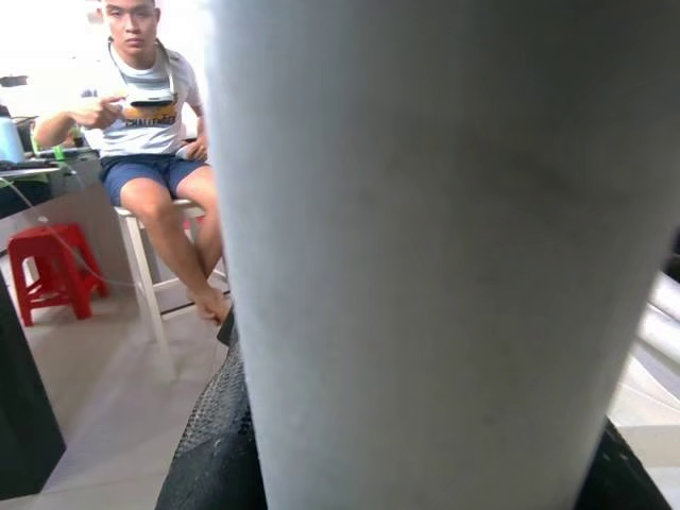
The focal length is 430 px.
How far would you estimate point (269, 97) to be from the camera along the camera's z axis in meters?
0.047

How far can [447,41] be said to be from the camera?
4.2 centimetres

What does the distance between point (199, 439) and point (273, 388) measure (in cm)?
1.4

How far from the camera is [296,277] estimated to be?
5.3 centimetres

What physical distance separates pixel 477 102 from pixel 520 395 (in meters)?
0.038

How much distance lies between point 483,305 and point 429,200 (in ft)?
0.048

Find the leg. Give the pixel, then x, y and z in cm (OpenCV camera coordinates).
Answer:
(446, 243), at (1.2, -0.1, 4.8)

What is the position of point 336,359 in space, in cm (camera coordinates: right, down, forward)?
(-0.1, 1.4, 5.6)

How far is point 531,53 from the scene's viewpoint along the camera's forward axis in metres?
0.042

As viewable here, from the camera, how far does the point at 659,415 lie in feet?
0.843

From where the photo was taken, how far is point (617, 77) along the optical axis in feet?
0.141

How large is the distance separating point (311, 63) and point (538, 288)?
3.6cm

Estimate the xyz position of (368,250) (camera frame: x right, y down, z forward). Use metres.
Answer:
(0.003, 0.000, 0.050)

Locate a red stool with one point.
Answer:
[49,266]

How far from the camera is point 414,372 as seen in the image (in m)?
0.055

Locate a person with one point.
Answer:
(149, 137)

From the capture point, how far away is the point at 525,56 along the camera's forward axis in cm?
4.2
